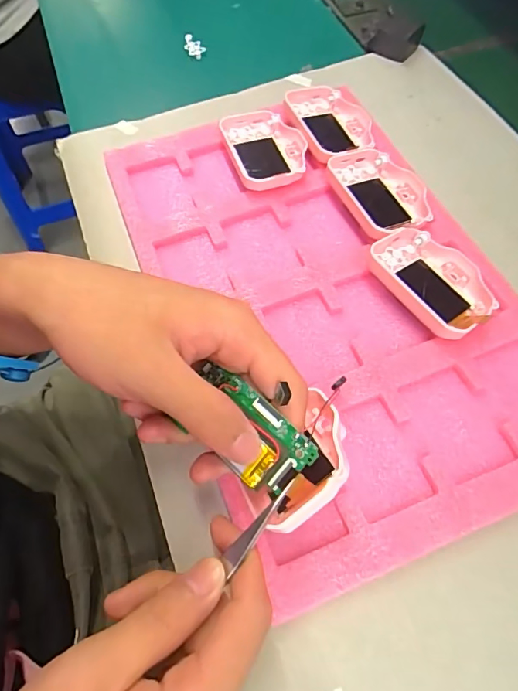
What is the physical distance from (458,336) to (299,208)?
160 millimetres

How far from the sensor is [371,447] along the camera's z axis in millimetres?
271

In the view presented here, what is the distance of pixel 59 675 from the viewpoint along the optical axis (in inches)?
6.74

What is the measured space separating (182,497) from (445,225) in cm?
26.5

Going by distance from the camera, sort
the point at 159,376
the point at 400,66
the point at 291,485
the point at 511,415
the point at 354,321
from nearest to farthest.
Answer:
1. the point at 159,376
2. the point at 291,485
3. the point at 511,415
4. the point at 354,321
5. the point at 400,66

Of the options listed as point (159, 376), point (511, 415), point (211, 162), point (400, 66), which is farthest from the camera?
point (400, 66)

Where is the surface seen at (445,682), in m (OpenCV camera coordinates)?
(0.090, 0.163, 0.220)

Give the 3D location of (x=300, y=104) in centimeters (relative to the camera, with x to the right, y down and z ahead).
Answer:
(3.6, -21.1, 39.9)

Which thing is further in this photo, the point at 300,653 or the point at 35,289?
the point at 300,653

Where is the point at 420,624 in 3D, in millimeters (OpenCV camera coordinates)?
(83, 142, 232)

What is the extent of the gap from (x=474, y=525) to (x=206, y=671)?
0.503 feet

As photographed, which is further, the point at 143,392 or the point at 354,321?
the point at 354,321

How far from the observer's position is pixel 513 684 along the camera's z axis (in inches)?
8.53

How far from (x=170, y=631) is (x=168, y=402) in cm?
9.2

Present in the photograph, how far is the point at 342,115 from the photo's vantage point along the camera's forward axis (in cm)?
40.0

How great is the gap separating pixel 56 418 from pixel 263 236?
0.819ft

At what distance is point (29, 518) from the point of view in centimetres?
34.5

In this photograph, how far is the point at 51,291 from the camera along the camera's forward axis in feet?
0.666

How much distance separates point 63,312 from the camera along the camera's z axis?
19.8 centimetres

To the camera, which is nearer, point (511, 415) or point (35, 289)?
point (35, 289)

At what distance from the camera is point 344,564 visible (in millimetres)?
234

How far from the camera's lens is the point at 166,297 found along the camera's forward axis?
205mm

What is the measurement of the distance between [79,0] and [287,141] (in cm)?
38.9
